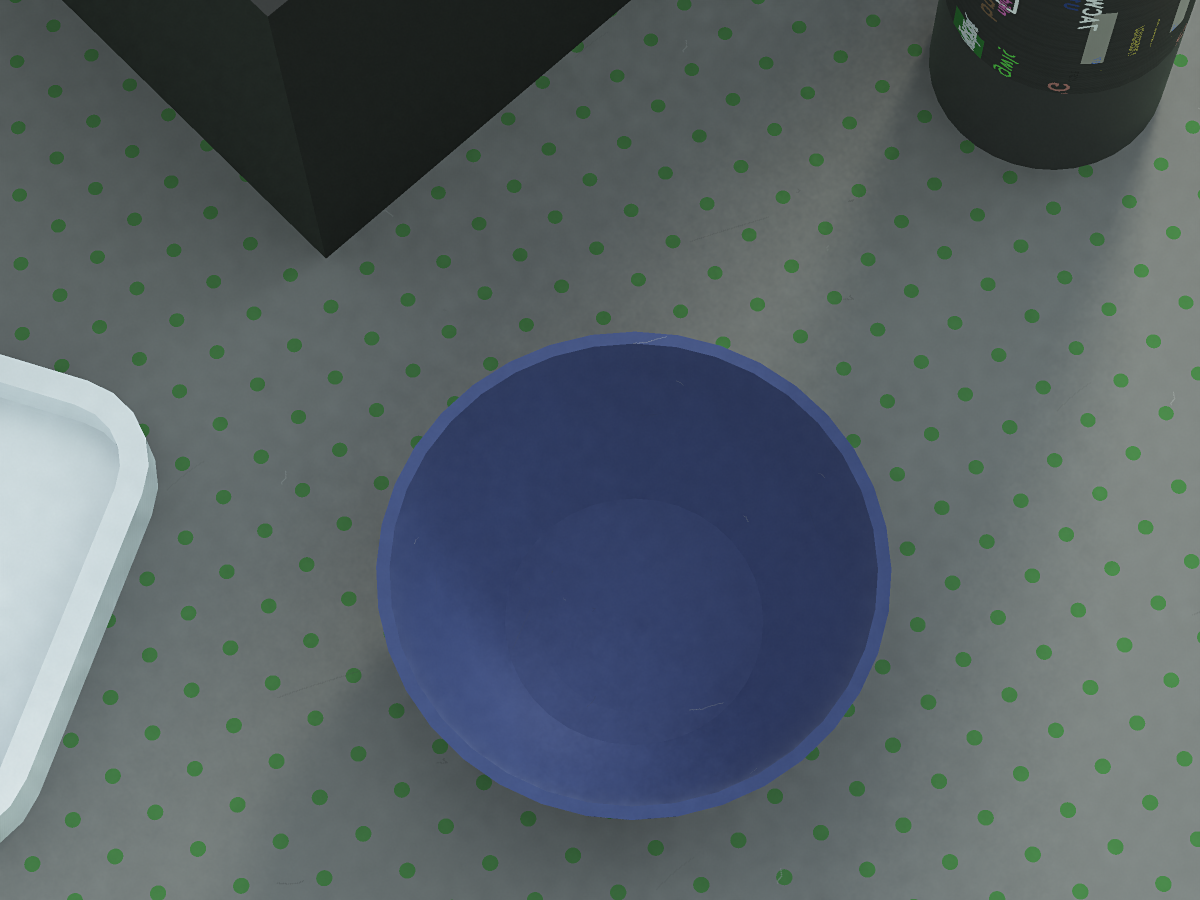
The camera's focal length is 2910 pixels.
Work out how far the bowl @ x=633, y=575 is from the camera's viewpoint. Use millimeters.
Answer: Somewhere near 687 millimetres.
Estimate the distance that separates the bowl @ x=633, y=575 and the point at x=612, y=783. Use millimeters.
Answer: The distance is about 55 millimetres.
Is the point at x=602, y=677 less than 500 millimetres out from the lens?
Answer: no
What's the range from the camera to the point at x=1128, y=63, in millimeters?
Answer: Roughly 681 millimetres.
